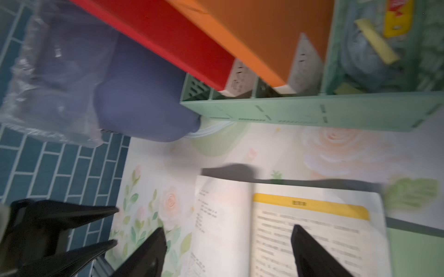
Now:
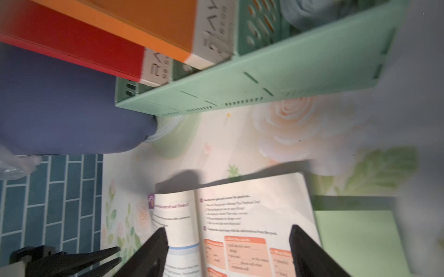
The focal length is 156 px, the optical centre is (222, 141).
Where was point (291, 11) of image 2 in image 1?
[349, 65]
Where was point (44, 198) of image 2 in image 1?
[71, 170]
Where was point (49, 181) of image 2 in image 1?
[79, 155]
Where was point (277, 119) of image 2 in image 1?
[324, 141]
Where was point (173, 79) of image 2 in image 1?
[256, 96]
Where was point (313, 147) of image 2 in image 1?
[354, 168]
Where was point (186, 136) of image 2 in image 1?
[231, 140]
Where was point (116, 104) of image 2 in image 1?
[180, 102]
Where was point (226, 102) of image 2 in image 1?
[281, 119]
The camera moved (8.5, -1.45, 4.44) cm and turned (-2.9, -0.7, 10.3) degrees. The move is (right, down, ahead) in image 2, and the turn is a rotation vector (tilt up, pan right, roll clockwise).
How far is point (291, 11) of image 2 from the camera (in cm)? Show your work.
Match in image 1: (349, 65)
Lens distortion: small, but non-square pixels can throw off triangulation
Estimated depth ≈ 16.3 cm
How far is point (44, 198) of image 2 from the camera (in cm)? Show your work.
Match in image 1: (71, 170)
Lens distortion: small
Corrected for the turn = (71, 170) rotated by (2.9, 0.7, -10.3) degrees = (83, 187)
Disparity in x = 83 - 44 = 39 px
Pixels from centre = 83 - 222 = -139 px
Depth = (focal length × move right - pixels from centre × move ahead) / disparity = (156 × 8.5 - (-139) × 4.44) / 39 = (1326 - (-617.16)) / 39 = 1943.16 / 39 = 49.8 cm
